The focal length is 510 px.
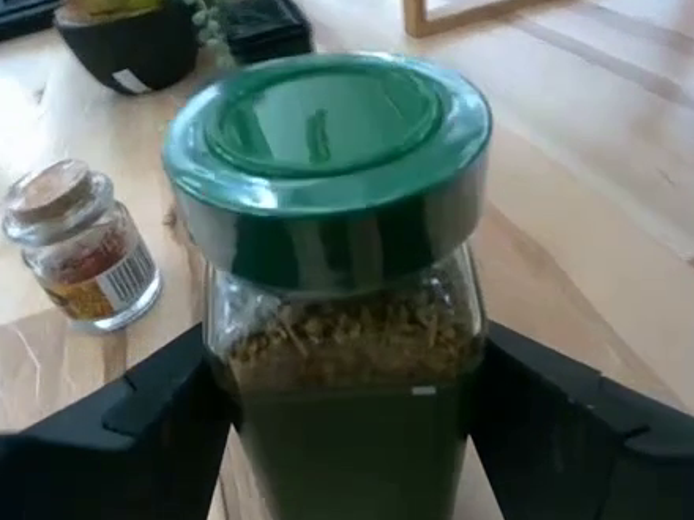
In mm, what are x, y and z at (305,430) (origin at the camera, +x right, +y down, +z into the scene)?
(-7, 26, 79)

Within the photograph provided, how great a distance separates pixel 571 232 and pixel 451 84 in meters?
0.136

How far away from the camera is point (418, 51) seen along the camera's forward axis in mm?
334

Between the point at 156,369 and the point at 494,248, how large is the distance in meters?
0.142

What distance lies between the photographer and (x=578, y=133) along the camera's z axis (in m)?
0.236

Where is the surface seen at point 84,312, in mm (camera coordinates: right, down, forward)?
(-97, 19, 180)

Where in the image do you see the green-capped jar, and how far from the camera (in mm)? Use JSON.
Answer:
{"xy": [327, 268], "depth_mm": 60}

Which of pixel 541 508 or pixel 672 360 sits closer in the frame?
pixel 541 508

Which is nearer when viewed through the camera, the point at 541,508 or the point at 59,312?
the point at 541,508

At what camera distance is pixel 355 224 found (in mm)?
57

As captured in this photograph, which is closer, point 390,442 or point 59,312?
point 390,442

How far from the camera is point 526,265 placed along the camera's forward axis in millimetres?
180

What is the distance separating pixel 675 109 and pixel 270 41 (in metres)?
0.184

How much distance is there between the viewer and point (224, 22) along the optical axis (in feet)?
0.633

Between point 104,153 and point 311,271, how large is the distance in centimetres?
28.2

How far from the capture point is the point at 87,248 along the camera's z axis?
168 mm

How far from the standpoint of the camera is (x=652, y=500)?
0.057 metres

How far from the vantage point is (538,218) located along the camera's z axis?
197mm
